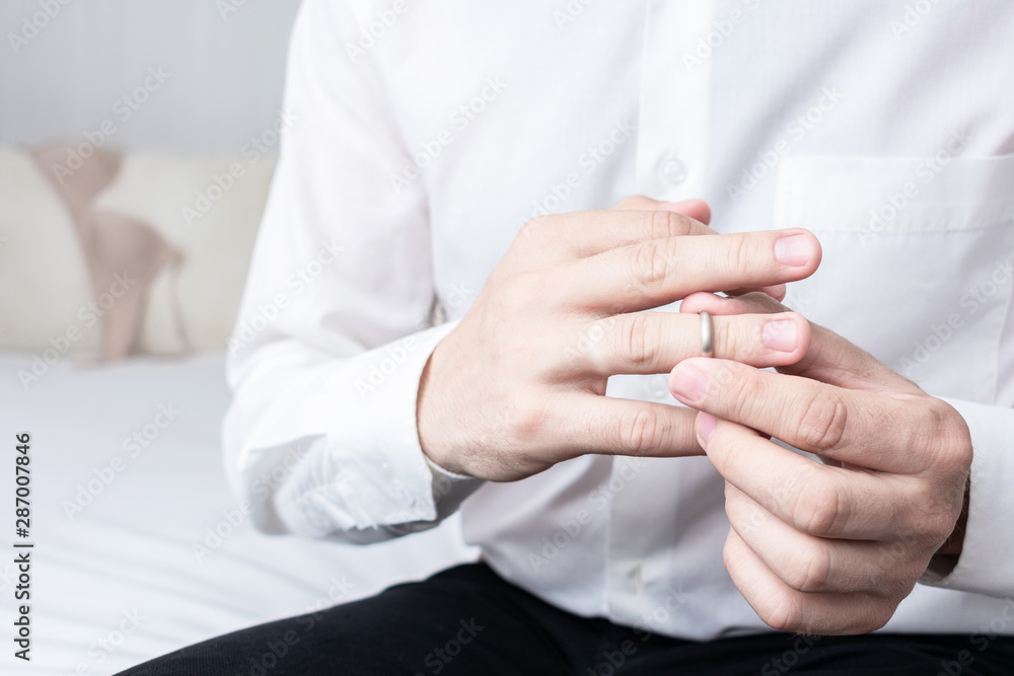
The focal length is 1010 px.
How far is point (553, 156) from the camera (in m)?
0.573
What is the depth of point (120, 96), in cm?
139.8
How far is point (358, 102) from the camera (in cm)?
63.5
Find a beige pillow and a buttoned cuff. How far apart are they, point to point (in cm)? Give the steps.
Beige pillow: pixel (200, 235), depth ≈ 132.8 cm
Buttoned cuff: pixel (375, 448), depth ≈ 52.3 cm
Difference in the image plane ≈ 38.5 cm
Depth difference = 132.8 - 52.3 = 80.5 cm
Total distance = sqrt(difference in the image plane^2 + depth difference^2) = sqrt(38.5^2 + 80.5^2) = 89.2 cm
